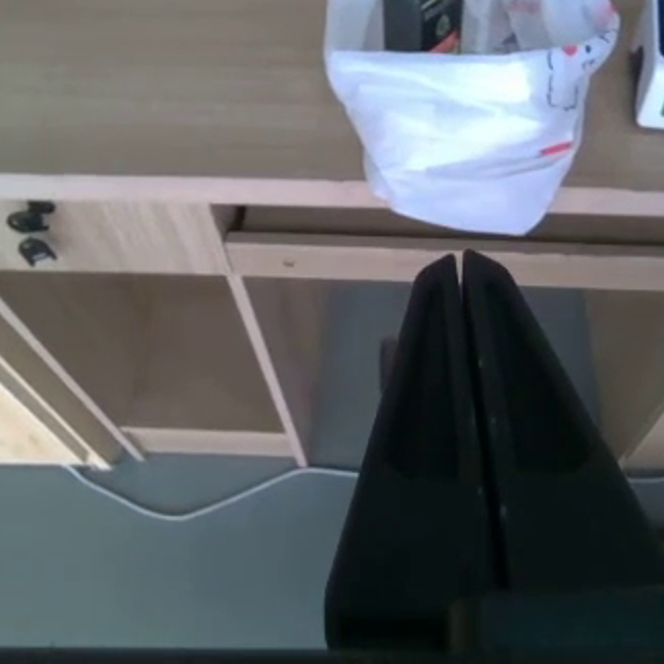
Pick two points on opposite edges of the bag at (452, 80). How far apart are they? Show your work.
Actual size ~ 18.6 cm
Endpoints: (329, 80), (588, 80)
Size in pixels = 588 - 329 = 259 px
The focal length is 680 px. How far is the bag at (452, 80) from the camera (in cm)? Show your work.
Distance from the camera = focal length * actual size / size in pixels = 680 * 18.6 / 259 = 48.8 cm
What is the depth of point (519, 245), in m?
0.60
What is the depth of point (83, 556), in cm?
105.9
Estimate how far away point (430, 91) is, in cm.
45.2
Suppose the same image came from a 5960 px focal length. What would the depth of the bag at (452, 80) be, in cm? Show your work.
Distance from the camera = focal length * actual size / size in pixels = 5960 * 18.6 / 259 = 428.0 cm
